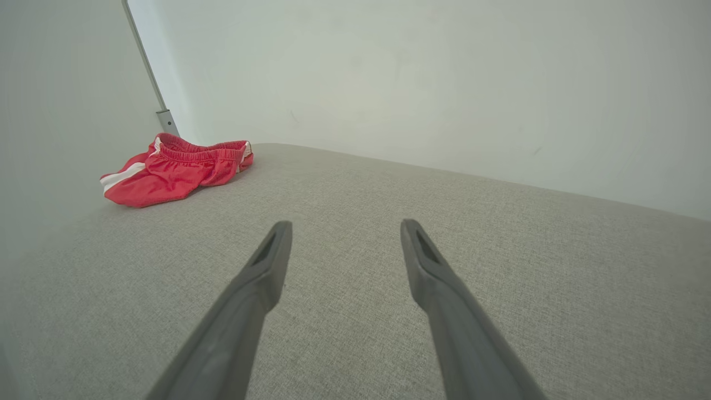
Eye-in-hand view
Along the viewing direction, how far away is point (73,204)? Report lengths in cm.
Around 79.3 centimeters
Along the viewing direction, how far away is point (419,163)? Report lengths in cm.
Around 61.2 centimeters
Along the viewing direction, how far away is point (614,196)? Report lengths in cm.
Around 44.4 centimeters
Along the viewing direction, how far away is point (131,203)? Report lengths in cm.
Around 37.6 centimeters
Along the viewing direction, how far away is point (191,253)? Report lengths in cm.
Around 28.3 centimeters
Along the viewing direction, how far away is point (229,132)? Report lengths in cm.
Around 94.8 centimeters
